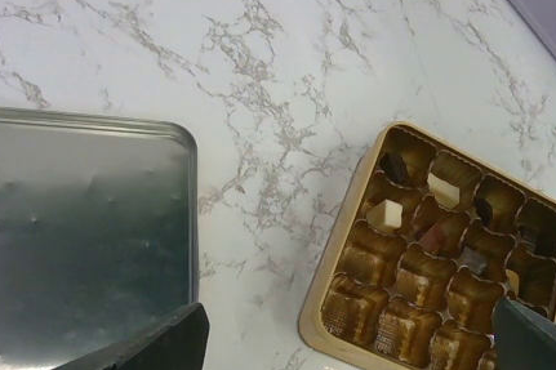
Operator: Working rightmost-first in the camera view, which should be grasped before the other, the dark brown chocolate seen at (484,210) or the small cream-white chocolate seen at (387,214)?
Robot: the dark brown chocolate
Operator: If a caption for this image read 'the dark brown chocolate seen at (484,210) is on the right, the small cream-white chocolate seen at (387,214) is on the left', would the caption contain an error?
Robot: no
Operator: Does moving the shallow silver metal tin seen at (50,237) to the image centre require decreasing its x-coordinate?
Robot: no
